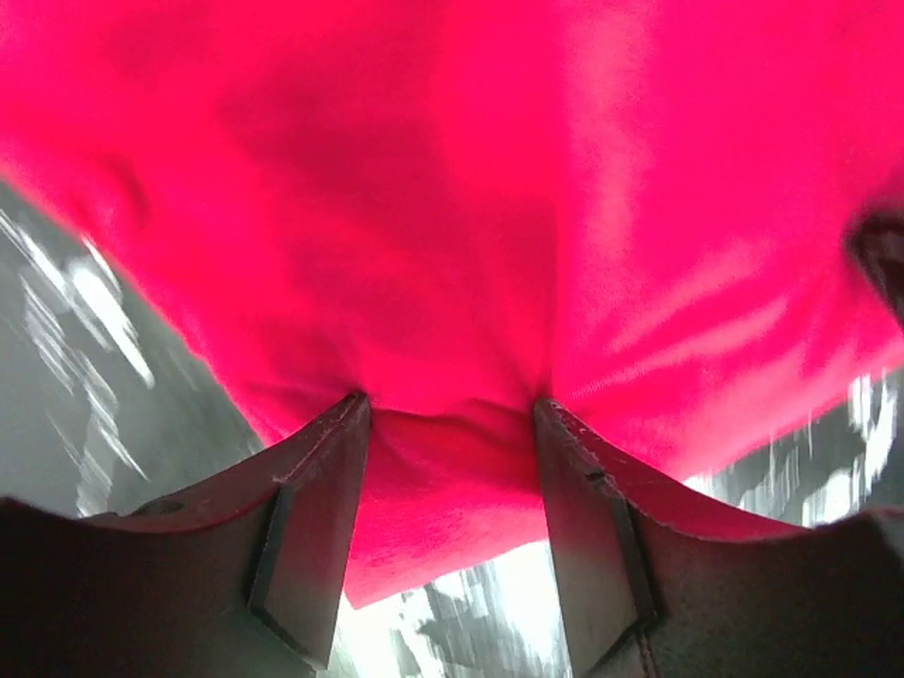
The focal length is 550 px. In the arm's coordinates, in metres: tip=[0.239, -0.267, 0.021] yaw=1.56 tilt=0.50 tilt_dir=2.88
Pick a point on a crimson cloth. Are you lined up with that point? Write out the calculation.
Crimson cloth: at (462, 211)
Where the gripper would land: (447, 415)
Offset right in the image ~ 0.002 m
Offset up in the image ~ 0.055 m
Image right, in the arm's axes = (cos(yaw), sin(yaw)) = (cos(1.56), sin(1.56)) = (0.011, 1.000)
Image up, in the arm's axes = (-sin(yaw), cos(yaw)) = (-1.000, 0.011)
Move = offset right * image right + offset up * image up = 0.002 * (0.011, 1.000) + 0.055 * (-1.000, 0.011) = (-0.055, 0.003) m
Goal = tip + move = (0.239, -0.267) + (-0.055, 0.003) = (0.184, -0.264) m
Length of the move = sqrt((-0.055)**2 + 0.003**2) = 0.055 m
Lined up (within 0.02 m)? 0.055 >= 0.02, so no
